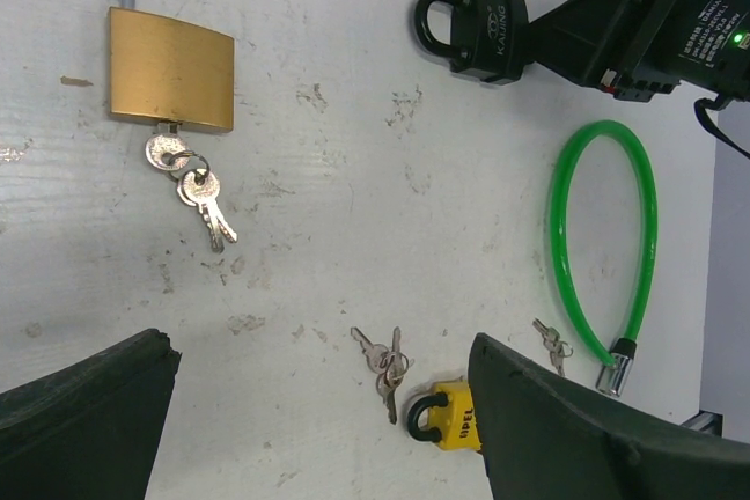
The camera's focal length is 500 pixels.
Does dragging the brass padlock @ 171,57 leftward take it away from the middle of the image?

Yes.

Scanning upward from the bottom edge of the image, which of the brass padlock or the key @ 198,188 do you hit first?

The key.

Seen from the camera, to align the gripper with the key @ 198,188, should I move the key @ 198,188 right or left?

Right.

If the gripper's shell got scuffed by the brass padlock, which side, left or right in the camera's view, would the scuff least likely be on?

Right.

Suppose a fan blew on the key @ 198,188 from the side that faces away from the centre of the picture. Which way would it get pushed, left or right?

Right.

